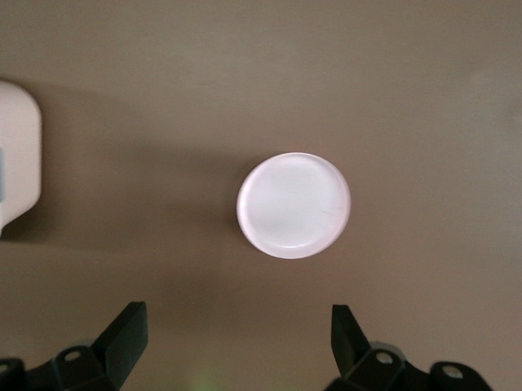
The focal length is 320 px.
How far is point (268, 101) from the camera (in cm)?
49.3
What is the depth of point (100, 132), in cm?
48.4
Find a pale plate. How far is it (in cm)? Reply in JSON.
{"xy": [294, 203], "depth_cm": 54.0}
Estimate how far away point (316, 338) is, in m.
0.622
